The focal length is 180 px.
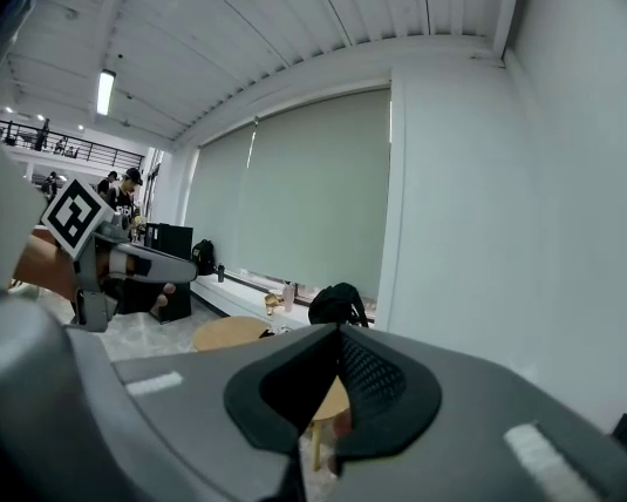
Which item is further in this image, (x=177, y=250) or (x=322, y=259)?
(x=177, y=250)

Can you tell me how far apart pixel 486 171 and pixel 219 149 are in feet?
10.675

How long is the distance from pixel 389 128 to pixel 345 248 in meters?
1.084

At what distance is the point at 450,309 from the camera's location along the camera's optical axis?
2.765 feet

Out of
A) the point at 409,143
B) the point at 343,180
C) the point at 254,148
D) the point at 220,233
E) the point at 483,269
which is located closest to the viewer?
the point at 483,269

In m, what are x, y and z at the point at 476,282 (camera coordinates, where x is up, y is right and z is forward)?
(-0.196, 0.927, 0.763)

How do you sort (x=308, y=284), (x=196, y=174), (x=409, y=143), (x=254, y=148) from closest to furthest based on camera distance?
(x=409, y=143) → (x=308, y=284) → (x=254, y=148) → (x=196, y=174)

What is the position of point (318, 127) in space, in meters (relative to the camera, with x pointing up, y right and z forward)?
(1.214, 0.013, 1.524)

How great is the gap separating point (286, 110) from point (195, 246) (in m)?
2.164

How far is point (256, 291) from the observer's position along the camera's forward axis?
6.570ft

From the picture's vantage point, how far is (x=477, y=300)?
755 millimetres

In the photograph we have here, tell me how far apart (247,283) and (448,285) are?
6.822 ft

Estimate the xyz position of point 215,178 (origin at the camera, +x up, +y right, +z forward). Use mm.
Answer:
(1053, -1507, 2439)

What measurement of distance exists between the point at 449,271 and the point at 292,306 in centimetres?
129.1

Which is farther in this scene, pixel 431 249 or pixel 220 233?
pixel 220 233

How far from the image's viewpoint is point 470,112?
69.6 centimetres

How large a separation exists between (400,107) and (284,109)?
4.516ft

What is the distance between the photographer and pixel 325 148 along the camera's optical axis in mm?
1487

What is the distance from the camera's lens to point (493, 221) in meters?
0.697

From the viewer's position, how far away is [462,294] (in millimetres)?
807

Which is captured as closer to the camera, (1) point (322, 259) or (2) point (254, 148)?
(1) point (322, 259)

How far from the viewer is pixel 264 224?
1.868m

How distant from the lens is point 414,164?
0.939m
